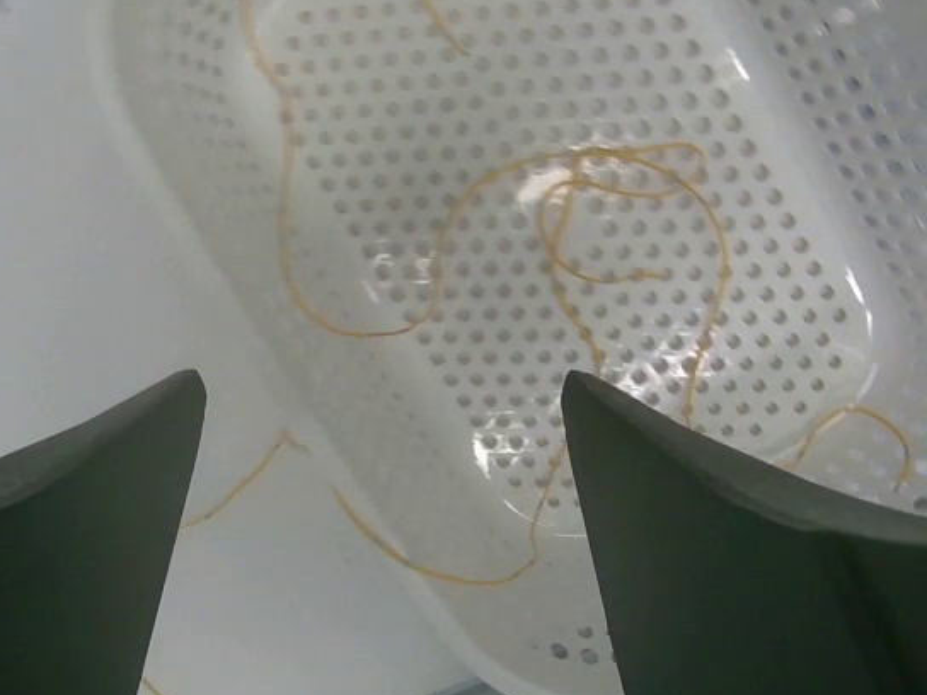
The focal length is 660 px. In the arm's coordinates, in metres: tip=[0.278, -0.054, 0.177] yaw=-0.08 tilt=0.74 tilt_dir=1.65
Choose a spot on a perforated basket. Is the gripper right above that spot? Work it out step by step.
Perforated basket: at (750, 31)
Where the gripper would land: (430, 296)
Gap right in the picture ~ 0.129 m
Gap up in the picture ~ 0.110 m
Picture right, in the arm's axes = (cos(yaw), sin(yaw)) = (cos(-0.08), sin(-0.08)) = (0.997, -0.080)
Picture up, in the arm's axes = (-sin(yaw), cos(yaw)) = (0.080, 0.997)
Move = gap right * picture right + gap up * picture up = 0.129 * (0.997, -0.080) + 0.110 * (0.080, 0.997) = (0.137, 0.099) m
New position = tip + move = (0.278, -0.054) + (0.137, 0.099) = (0.415, 0.045) m
Distance to move = sqrt(0.137**2 + 0.099**2) = 0.169 m
Lined up (within 0.02 m)? 0.169 >= 0.02, so no
